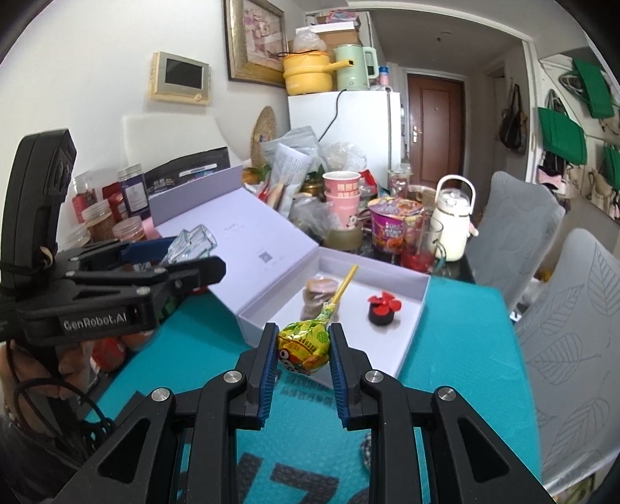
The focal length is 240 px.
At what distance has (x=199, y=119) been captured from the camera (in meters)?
0.62

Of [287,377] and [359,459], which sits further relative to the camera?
[287,377]

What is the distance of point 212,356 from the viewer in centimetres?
31.8

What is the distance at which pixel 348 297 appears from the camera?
0.42 metres

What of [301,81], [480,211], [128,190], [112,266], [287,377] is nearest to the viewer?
[112,266]

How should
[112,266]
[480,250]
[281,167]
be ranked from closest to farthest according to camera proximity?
[112,266] < [281,167] < [480,250]

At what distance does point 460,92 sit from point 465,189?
1.55 m

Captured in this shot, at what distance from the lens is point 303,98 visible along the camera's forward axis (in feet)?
3.11

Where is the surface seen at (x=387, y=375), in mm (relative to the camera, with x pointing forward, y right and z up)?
(75, 28, -44)

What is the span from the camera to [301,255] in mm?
435

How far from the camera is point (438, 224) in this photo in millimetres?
446

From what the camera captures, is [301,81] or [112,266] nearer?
[112,266]

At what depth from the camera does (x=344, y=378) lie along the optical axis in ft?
0.26

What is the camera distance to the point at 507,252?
0.56 metres

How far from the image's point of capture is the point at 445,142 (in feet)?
10.11

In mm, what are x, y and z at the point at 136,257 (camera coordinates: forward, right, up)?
(163, -143, -3)

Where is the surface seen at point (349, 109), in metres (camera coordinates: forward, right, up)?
(0.909, 0.173, 0.618)

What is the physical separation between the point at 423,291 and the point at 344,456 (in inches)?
11.43

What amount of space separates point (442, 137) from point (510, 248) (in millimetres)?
3405

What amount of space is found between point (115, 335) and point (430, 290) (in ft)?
1.51

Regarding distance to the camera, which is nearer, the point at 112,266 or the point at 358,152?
the point at 112,266

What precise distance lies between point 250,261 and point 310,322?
28.9 centimetres

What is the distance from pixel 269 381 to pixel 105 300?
78 millimetres
